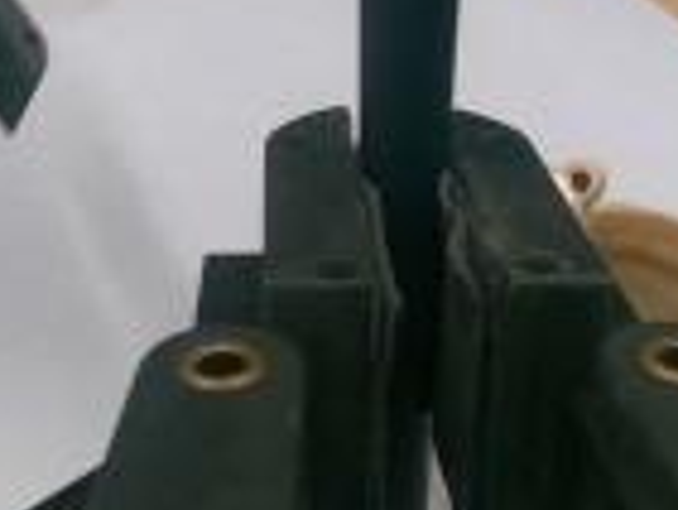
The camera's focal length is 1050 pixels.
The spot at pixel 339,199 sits 8.9 centimetres from the camera.
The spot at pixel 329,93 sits 43.7 centimetres from the camera.
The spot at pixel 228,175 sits 39.1 centimetres from the camera.
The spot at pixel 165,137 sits 40.4 centimetres from the camera.
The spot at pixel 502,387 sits 7.9 centimetres from the camera.
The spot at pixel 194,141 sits 40.4 centimetres from the camera.
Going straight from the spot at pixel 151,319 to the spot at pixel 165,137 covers 9.8 centimetres.
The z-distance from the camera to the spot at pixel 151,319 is 33.2 centimetres.
